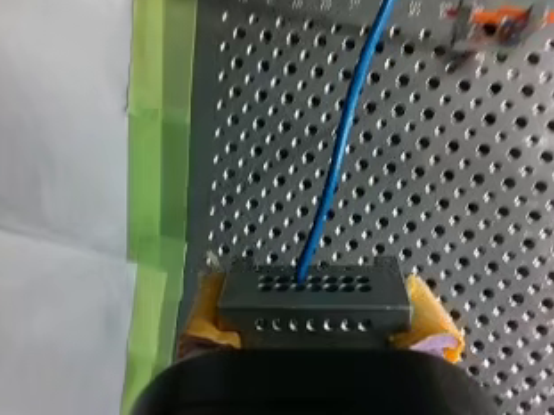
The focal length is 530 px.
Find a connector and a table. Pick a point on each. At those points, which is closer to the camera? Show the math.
Connector: pixel (316, 291), depth: about 11.8 cm
Table: pixel (553, 255), depth: about 37.1 cm
Compare the depths: 11.8 < 37.1
Answer: connector
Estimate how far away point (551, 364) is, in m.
0.386
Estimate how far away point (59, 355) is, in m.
0.485
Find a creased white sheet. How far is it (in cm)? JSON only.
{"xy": [24, 166], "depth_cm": 44.9}
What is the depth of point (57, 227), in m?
0.452
